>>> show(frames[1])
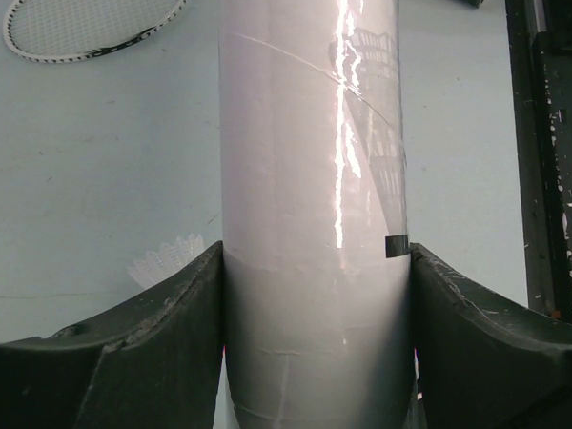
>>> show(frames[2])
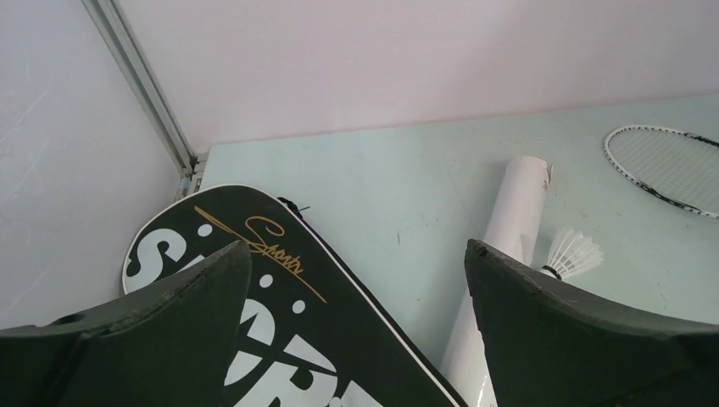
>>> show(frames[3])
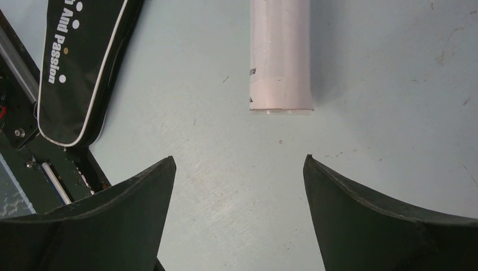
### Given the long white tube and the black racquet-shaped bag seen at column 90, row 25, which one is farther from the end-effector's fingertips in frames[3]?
the black racquet-shaped bag

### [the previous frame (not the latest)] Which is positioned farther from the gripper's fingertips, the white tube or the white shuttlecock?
the white shuttlecock

